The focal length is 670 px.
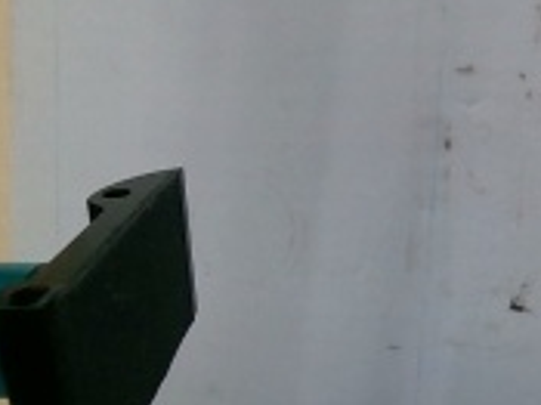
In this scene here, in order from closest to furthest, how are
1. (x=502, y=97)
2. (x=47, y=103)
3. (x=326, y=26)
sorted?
(x=502, y=97) < (x=326, y=26) < (x=47, y=103)

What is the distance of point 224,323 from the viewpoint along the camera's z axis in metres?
0.323

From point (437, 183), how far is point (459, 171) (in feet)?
0.035

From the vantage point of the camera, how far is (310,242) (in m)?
0.303

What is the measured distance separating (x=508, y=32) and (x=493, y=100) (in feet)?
0.093

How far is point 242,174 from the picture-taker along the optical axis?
12.16 inches

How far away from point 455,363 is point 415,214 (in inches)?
2.71

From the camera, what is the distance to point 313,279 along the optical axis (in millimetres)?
305

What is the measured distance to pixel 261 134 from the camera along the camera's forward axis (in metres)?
0.303

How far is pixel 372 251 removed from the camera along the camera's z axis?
29.4 centimetres

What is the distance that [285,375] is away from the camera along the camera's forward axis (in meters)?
0.316

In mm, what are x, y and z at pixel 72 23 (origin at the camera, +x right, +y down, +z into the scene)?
(-89, -83, 326)

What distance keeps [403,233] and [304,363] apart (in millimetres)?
77

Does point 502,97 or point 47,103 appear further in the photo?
point 47,103

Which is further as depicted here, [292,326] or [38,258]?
[38,258]

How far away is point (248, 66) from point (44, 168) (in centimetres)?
11.4

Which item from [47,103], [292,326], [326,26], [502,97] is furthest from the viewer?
[47,103]

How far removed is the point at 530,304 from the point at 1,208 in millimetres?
270

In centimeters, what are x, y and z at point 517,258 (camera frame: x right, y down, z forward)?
(10.5, 2.4, 27.4)

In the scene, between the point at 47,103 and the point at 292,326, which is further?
the point at 47,103

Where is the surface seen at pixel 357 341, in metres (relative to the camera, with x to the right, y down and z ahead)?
(0.040, 0.063, 0.303)

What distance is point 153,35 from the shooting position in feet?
1.030

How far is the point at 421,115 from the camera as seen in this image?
0.279 metres
